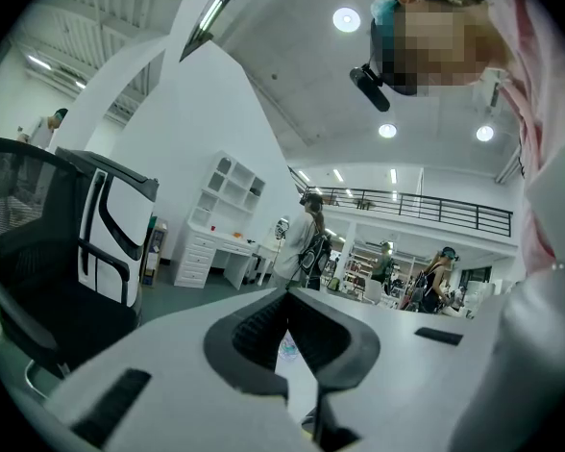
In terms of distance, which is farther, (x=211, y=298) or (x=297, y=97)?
(x=297, y=97)

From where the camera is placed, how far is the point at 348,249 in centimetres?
446.5

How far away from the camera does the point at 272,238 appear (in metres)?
3.223

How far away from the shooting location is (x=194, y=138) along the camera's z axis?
1.689m

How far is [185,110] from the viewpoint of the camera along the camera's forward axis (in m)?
1.466

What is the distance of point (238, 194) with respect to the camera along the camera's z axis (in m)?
2.304

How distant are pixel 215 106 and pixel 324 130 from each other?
187.19 inches

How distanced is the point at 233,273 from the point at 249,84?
3.463m

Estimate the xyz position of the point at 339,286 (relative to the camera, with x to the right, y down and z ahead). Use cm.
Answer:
(176.2, 188.6, 417.6)

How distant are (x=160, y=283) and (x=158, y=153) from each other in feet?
5.317

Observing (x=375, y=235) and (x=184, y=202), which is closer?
(x=184, y=202)

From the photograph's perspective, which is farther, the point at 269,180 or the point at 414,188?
the point at 414,188

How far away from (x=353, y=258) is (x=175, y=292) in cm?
492.9

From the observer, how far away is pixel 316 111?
14.380 ft

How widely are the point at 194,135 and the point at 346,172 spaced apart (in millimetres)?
6022

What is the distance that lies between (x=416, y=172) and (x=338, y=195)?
344.6 cm

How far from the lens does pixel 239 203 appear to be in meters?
2.331

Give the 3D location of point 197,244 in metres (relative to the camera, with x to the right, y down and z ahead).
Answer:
(-1.011, 0.233, 1.587)

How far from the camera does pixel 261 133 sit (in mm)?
2437

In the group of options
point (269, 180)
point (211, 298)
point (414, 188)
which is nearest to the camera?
point (211, 298)

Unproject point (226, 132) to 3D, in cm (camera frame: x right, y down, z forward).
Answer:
(-91.3, -149.8, 197.7)

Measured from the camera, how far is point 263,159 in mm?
2605

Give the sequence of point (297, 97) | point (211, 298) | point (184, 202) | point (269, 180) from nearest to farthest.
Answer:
1. point (211, 298)
2. point (184, 202)
3. point (269, 180)
4. point (297, 97)
